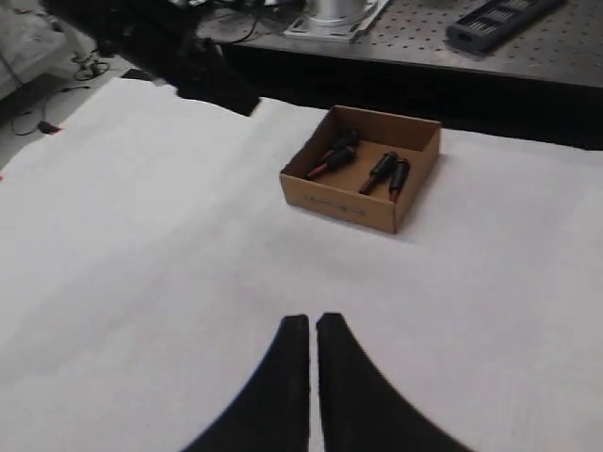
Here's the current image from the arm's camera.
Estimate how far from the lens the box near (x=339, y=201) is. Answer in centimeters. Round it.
53 cm.
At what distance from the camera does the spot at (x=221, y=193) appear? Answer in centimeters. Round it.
62 cm.
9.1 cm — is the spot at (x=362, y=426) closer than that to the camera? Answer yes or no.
Yes.
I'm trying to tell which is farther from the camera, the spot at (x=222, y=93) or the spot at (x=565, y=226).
The spot at (x=565, y=226).
